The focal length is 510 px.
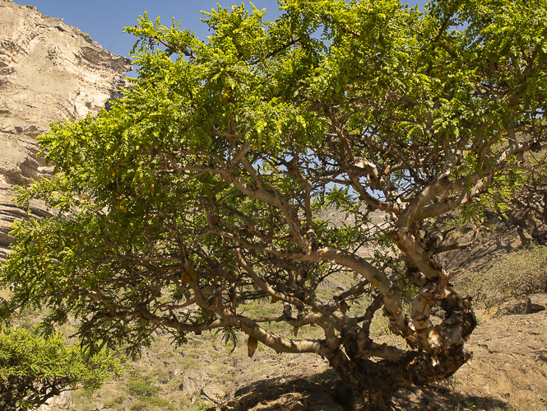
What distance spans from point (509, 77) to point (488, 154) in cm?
119

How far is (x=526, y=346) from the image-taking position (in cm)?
1207

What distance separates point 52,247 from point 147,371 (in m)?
37.2

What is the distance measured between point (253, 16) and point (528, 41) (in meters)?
3.86

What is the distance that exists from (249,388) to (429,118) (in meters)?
7.27

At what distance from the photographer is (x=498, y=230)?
27.2m

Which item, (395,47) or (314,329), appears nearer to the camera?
(395,47)

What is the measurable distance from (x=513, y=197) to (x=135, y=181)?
1197cm

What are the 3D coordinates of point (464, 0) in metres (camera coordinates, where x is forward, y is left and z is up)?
(7.78, -2.72, 2.98)

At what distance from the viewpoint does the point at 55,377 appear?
23.1m

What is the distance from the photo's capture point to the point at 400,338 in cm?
1717

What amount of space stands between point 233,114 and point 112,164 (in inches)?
73.0

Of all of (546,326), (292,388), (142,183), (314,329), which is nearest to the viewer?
(142,183)

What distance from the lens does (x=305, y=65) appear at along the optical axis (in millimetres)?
8059

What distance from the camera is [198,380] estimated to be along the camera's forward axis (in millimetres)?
39670

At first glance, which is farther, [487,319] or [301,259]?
[487,319]

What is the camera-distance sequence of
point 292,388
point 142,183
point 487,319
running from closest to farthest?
1. point 142,183
2. point 292,388
3. point 487,319

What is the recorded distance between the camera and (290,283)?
10.5 m

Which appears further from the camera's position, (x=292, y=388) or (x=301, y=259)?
(x=292, y=388)

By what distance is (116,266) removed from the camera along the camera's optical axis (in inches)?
371

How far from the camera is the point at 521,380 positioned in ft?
35.7

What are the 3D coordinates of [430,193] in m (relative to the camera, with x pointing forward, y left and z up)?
(7.79, -2.25, 0.17)

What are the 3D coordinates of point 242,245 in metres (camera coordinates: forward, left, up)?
(8.69, 0.56, -0.67)
